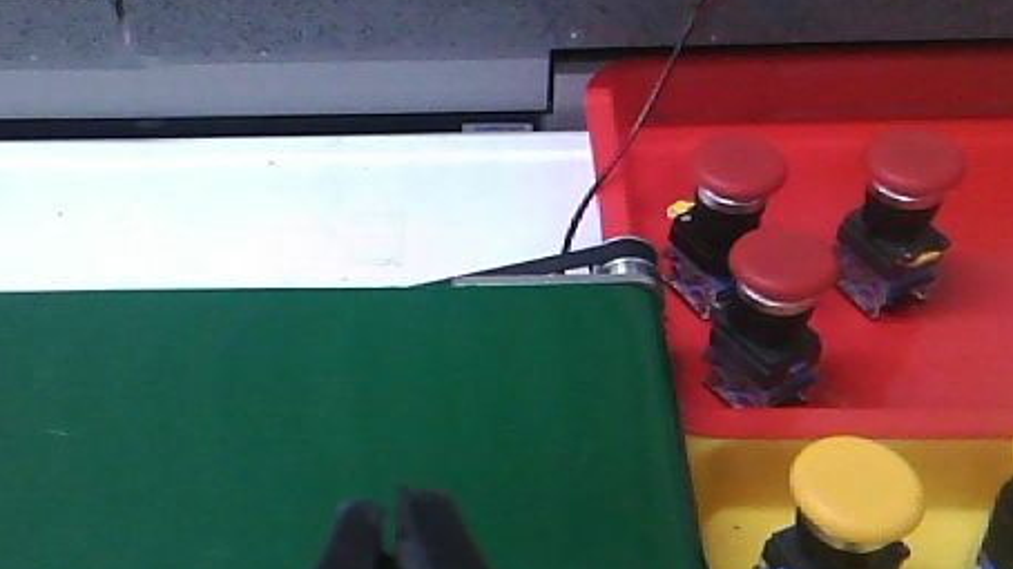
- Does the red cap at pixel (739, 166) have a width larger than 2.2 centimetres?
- Yes
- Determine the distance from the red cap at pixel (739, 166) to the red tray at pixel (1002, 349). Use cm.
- 13.8 centimetres
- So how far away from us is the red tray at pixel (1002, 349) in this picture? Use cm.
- 45.9 centimetres
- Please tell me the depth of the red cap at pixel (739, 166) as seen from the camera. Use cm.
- 44.1 centimetres
